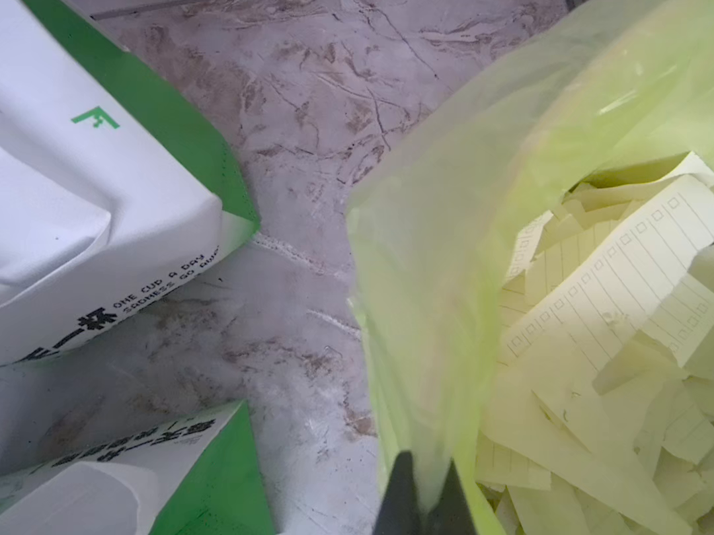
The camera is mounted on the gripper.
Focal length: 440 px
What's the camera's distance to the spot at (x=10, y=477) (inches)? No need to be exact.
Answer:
Approximately 15 inches
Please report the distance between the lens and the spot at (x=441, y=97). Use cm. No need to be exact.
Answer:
Approximately 39 centimeters
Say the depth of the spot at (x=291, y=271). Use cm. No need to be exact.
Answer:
Approximately 39 centimeters
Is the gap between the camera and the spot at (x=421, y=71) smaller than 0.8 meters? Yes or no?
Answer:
Yes
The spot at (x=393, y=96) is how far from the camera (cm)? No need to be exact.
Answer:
Approximately 39 centimeters
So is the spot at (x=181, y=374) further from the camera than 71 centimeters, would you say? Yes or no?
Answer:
No
